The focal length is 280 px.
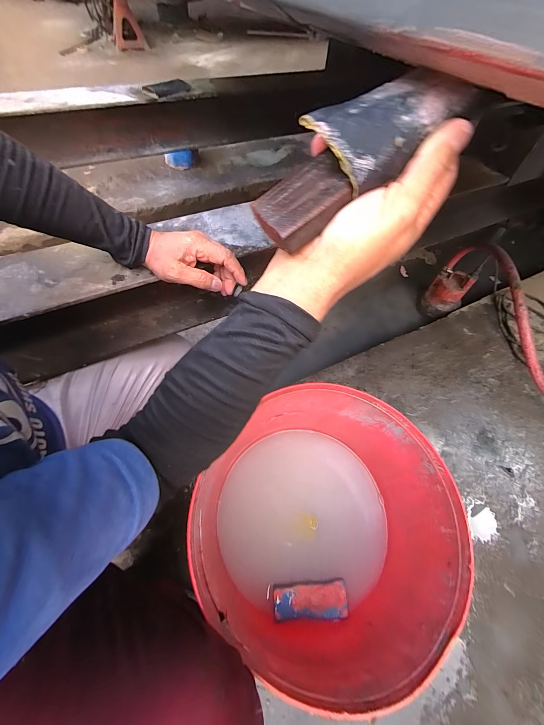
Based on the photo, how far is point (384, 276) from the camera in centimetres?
117.6

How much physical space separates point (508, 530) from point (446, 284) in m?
0.745

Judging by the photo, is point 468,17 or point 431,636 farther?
point 431,636

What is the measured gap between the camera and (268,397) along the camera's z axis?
371mm

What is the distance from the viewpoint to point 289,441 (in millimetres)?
663

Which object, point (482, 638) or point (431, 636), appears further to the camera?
point (482, 638)

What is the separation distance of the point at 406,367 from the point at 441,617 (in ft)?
2.141

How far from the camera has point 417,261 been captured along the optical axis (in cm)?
125.8

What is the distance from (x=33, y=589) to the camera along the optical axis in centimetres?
14.3

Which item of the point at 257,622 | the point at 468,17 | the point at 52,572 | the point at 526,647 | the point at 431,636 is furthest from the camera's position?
the point at 526,647

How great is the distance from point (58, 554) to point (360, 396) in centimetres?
33.7

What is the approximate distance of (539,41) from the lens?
0.109m

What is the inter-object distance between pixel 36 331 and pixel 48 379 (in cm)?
8.1

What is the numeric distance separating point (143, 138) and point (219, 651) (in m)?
1.148

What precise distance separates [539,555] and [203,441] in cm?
83.7

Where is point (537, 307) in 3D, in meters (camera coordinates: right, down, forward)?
(0.958, -0.197, 1.016)

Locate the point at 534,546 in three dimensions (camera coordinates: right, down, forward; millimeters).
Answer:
(584, 409, 627)

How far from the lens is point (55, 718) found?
20.2cm

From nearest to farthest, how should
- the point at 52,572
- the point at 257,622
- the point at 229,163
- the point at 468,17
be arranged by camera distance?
the point at 468,17, the point at 52,572, the point at 257,622, the point at 229,163

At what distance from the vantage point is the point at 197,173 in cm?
137.6

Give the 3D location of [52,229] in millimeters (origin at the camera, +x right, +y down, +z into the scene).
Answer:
(-250, -152, 321)

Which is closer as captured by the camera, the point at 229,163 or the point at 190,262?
the point at 190,262

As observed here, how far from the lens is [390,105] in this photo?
160 mm
